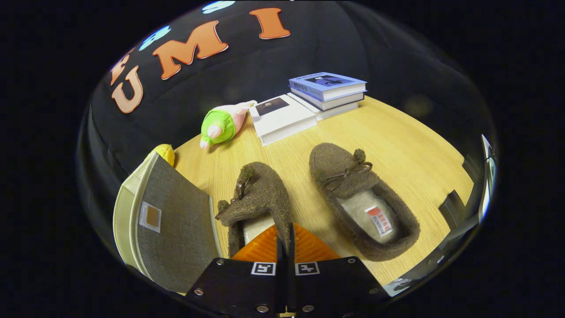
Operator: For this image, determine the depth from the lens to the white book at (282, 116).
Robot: 388 millimetres
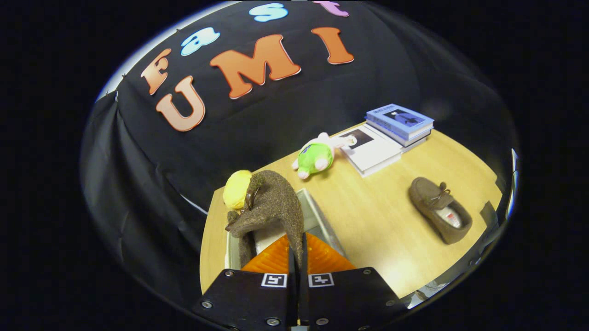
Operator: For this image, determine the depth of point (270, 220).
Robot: 137 millimetres
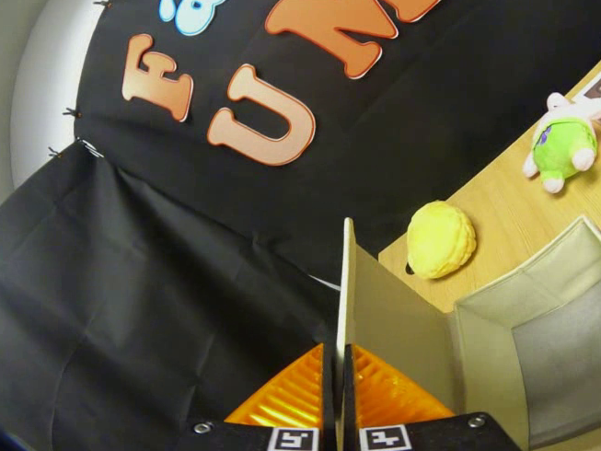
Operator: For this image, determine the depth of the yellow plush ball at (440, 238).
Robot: 517 millimetres
